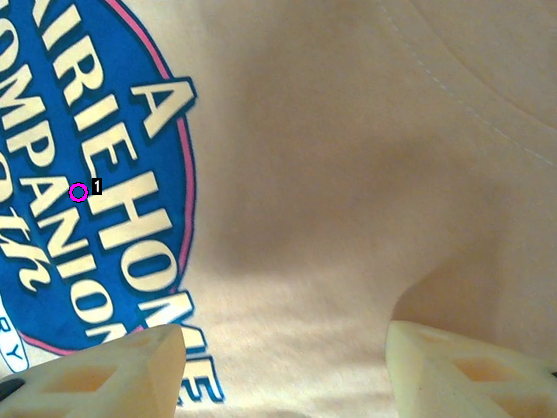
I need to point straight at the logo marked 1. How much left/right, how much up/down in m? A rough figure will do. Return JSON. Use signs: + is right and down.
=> {"right_m": -0.08, "down_m": -0.02}
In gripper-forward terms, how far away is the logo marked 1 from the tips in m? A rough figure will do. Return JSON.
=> {"result_m": 0.05}
